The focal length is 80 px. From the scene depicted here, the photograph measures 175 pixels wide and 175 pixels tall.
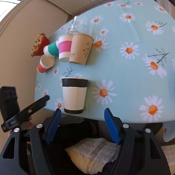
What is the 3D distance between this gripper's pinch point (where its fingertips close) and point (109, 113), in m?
0.05

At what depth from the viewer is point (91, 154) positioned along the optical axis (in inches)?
12.14

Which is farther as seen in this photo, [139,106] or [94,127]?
[94,127]

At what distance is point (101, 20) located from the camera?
0.24 meters

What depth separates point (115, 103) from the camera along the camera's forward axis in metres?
0.19

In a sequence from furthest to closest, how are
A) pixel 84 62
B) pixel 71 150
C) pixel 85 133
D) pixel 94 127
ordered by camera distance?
1. pixel 94 127
2. pixel 85 133
3. pixel 71 150
4. pixel 84 62

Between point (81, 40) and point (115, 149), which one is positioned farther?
point (115, 149)

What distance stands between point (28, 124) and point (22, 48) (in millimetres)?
801

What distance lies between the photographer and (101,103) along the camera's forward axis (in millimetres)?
210

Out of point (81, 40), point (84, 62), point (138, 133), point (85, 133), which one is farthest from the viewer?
point (85, 133)

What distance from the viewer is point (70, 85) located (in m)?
0.19

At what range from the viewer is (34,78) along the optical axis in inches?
27.88

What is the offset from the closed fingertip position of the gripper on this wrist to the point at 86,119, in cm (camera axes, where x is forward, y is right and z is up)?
(49.3, 0.1, -21.8)

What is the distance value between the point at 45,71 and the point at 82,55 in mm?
263

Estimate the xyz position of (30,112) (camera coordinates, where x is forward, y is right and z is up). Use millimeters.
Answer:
(129, -113, -50)

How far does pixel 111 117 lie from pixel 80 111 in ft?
0.44

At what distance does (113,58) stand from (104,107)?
0.437 ft

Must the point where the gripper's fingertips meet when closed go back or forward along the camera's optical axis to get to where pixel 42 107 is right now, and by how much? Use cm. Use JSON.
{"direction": "forward", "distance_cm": 2.1}

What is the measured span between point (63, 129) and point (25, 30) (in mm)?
1048

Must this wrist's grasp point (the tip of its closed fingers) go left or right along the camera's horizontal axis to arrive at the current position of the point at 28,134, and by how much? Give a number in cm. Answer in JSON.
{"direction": "left", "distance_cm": 5.3}

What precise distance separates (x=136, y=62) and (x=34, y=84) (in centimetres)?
84.2

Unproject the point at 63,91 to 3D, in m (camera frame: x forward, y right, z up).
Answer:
(0.207, -0.061, -0.011)

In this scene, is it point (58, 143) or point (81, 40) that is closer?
point (81, 40)

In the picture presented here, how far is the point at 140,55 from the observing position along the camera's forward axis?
0.537 ft

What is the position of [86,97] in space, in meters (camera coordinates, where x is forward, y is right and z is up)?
(0.239, -0.002, -0.028)

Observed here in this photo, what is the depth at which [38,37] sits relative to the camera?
418mm

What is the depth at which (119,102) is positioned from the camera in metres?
0.18
